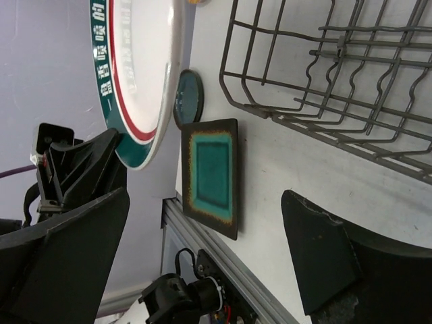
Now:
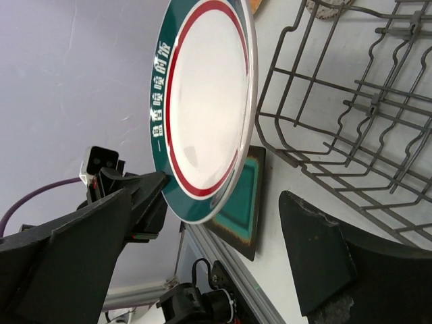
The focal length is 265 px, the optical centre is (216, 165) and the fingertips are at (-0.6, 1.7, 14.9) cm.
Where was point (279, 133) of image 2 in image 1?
[247, 94]
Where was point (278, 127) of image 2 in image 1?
[246, 88]
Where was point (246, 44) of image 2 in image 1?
out of view
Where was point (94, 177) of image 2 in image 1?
[44, 155]
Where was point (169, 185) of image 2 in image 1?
[122, 143]
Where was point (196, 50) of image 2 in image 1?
out of view
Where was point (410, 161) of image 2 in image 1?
[383, 98]
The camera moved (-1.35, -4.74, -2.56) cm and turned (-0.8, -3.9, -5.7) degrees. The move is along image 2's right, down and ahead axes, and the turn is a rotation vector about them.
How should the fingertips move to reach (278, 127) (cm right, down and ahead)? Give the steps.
In image 1: (246, 88)
Lens distortion: small
Corrected for the turn = (246, 88) rotated by (0.8, 3.9, 5.7) degrees = (272, 87)
Shift in y = 87 − 127 = -40 px
Pixels from centre = 87 − 165 = -78 px
Depth = (focal length × move down − pixels from centre × move ahead) / shift = (265 × (-4.74) − (-78) × (-2.56)) / (-40) = (-1256.1 − 199.68) / (-40) = -1455.78 / (-40) = 36.4 cm
Right of the camera = (x − centre x) × depth / focal length = (278 − 216) × 36.4 / 265 = 8.5 cm
Down from the camera = (y − centre y) × depth / focal length = (127 − 165) × 36.4 / 265 = -5.2 cm
Offset = (right, down, depth) − fingertips = (8.5, -5.2, 36.4) − (-0.6, 1.7, 14.9) = (9.1, -6.9, 21.5) cm
Would closing now pinch that exact spot? no
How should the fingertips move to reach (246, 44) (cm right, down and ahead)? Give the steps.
In image 1: out of view, so can't triangulate
Depth by eye ≈ 14.1 cm
Right of the camera = (x − centre x) × depth / focal length = (246 − 216) × 14.1 / 265 = 1.6 cm
Down from the camera = (y − centre y) × depth / focal length = (44 − 165) × 14.1 / 265 = -6.4 cm
Offset = (right, down, depth) − fingertips = (1.6, -6.4, 14.1) − (-0.6, 1.7, 14.9) = (2.2, -8.1, -0.8) cm
Would closing now pinch that exact spot? no
